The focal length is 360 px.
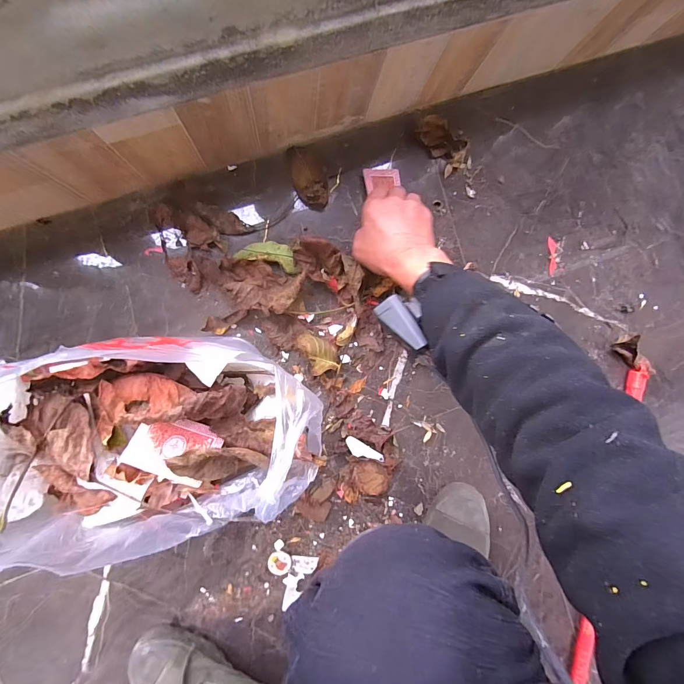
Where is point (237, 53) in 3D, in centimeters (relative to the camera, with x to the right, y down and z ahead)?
(-9.0, -24.7, 30.8)

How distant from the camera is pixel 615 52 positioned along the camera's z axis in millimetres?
537

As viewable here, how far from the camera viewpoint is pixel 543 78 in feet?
1.747

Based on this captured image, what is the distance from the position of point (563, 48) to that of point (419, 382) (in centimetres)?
49.5

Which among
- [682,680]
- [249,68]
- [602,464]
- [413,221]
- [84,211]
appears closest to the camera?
[682,680]

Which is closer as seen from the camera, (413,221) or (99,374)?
(99,374)

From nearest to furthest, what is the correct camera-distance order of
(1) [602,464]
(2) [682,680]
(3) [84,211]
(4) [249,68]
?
(2) [682,680] → (1) [602,464] → (4) [249,68] → (3) [84,211]

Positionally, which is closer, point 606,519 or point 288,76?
point 606,519

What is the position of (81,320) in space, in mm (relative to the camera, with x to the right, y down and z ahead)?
(-348, -28, 479)

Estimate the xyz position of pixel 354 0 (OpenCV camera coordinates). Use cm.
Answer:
(1.1, -29.2, 30.6)

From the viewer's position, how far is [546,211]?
21.61 inches

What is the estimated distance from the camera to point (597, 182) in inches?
21.90

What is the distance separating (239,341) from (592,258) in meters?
0.547

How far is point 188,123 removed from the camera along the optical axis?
0.377 m

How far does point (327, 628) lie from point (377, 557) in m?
0.046

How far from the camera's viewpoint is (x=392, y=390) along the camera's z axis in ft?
1.754

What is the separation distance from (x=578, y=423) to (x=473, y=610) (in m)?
0.134

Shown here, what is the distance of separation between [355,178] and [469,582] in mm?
479

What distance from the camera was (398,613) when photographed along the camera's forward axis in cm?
19.0

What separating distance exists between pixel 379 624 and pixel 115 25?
0.435m

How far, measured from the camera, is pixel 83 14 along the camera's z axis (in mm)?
256

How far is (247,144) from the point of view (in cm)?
45.8

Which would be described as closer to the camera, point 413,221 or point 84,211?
point 413,221
